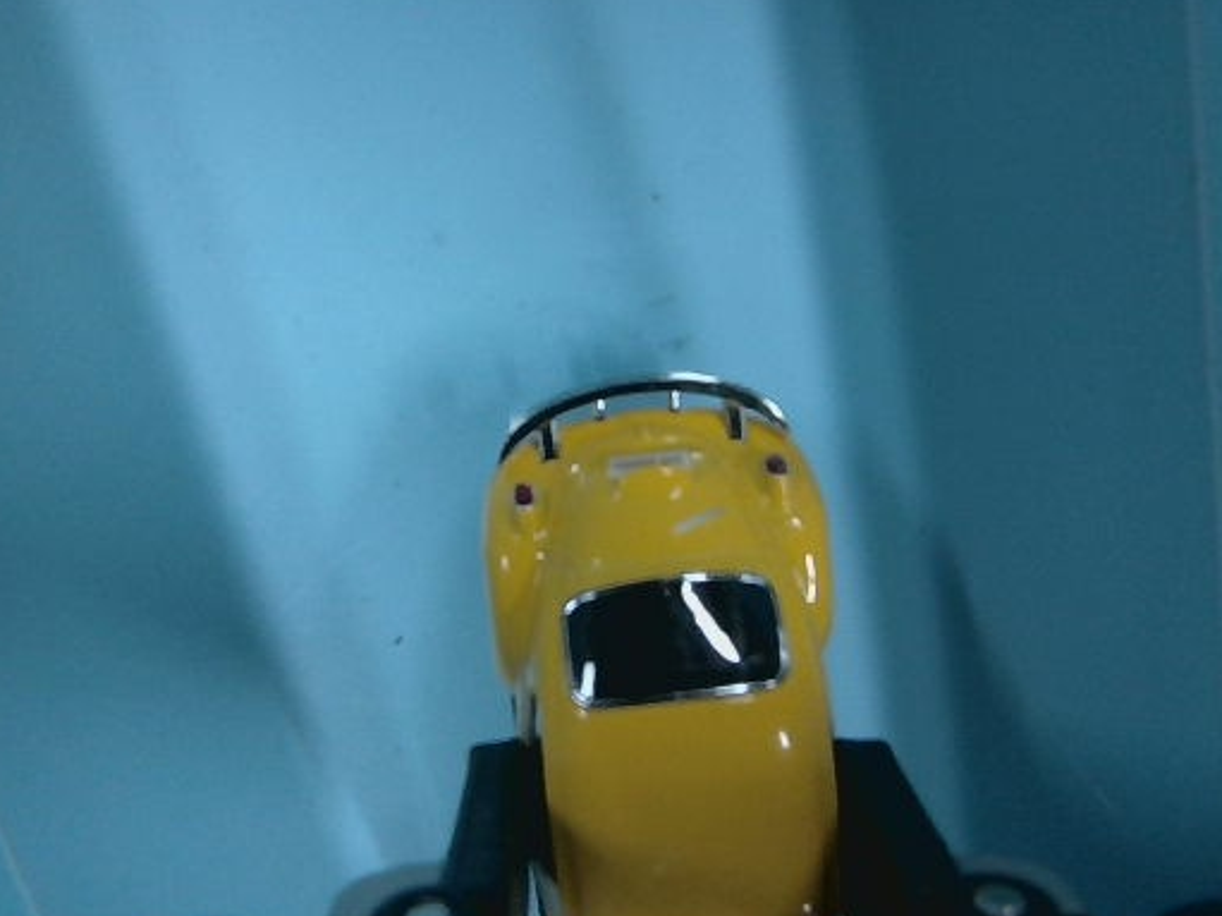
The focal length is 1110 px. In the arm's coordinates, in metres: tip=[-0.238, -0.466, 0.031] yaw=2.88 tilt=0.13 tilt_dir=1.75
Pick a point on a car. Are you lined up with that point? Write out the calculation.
Car: pixel (663, 716)
Going straight down, the gripper lands at: (677, 807)
Gap right in the image ≈ -0.004 m
Gap up in the image ≈ 0.026 m
Image right, in the arm's axes = (cos(yaw), sin(yaw)) = (cos(2.88), sin(2.88)) = (-0.966, 0.259)
Image up, in the arm's axes = (-sin(yaw), cos(yaw)) = (-0.259, -0.966)
Move = gap right × image right + gap up × image up = -0.004 × (-0.966, 0.259) + 0.026 × (-0.259, -0.966) = (-0.003, -0.026) m
Target = tip + move = (-0.238, -0.466) + (-0.003, -0.026) = (-0.241, -0.492) m
Distance to move = √((-0.003)² + (-0.026)²) = 0.026 m
Lined up (within 0.02 m)? 0.026 ≥ 0.02, so no
